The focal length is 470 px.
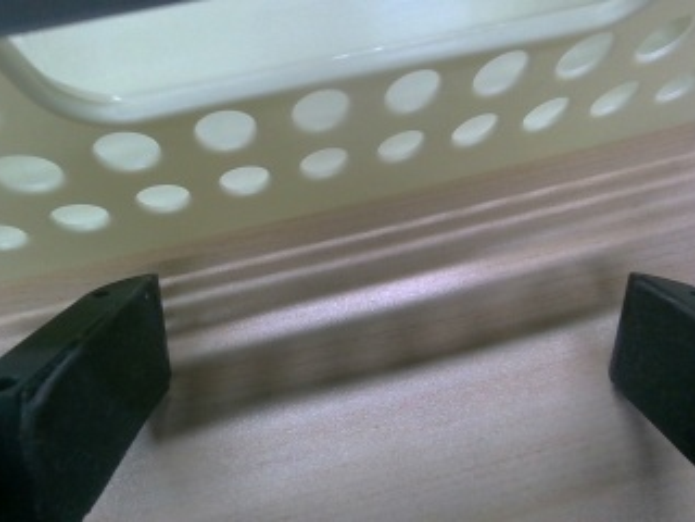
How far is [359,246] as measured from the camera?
0.108 m

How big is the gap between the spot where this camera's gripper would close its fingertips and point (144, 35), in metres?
0.098

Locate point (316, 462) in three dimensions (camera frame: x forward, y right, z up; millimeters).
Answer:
(91, -6, -39)

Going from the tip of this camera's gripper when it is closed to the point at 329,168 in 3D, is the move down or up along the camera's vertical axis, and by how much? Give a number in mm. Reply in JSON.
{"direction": "up", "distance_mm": 25}

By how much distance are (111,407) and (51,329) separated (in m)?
0.014

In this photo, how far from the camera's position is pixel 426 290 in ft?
0.342

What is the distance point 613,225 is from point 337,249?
65mm

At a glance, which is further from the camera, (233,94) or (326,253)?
(326,253)

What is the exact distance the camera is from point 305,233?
4.29 inches

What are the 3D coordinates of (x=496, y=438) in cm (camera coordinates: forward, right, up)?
(9.3, 2.9, -3.5)

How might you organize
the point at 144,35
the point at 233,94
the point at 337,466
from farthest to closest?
the point at 144,35 → the point at 337,466 → the point at 233,94

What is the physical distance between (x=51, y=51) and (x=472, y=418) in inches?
5.65

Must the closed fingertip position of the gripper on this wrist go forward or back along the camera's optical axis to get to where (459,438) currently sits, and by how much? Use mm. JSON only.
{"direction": "back", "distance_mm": 21}

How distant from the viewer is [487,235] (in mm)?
109

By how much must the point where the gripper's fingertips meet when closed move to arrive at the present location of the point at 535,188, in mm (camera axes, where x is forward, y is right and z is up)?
(1, 37, 25)

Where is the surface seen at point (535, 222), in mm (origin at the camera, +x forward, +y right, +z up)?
(111, 44, 9)

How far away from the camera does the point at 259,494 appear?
89 mm

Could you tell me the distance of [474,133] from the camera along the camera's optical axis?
0.093 m

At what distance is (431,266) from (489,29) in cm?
5.1

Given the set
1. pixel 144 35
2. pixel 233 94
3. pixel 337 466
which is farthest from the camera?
pixel 144 35

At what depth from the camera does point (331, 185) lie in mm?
97

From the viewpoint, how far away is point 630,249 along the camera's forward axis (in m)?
0.109

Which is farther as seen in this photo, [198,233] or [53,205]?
[198,233]

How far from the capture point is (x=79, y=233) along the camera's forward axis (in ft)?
0.292

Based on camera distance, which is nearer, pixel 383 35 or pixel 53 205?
pixel 53 205

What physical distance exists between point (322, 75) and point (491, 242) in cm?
6.0

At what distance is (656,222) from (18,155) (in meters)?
0.128
